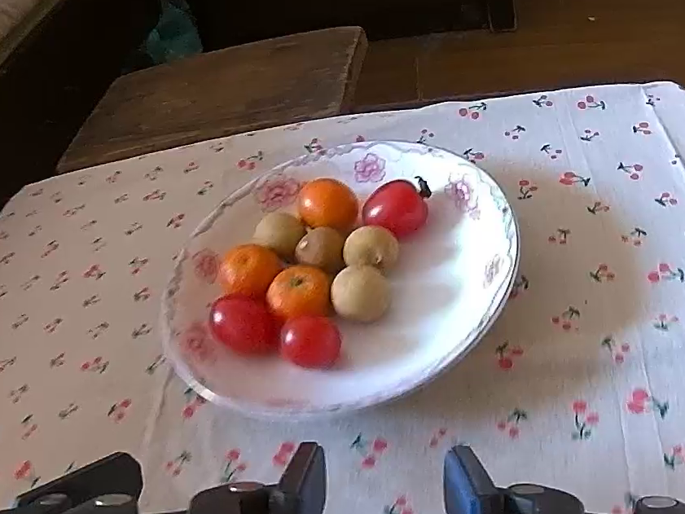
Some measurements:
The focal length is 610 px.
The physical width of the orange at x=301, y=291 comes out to 3.1 centimeters.
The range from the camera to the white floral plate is 30.8 centimeters.
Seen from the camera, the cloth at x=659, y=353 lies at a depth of 25.9 centimeters.
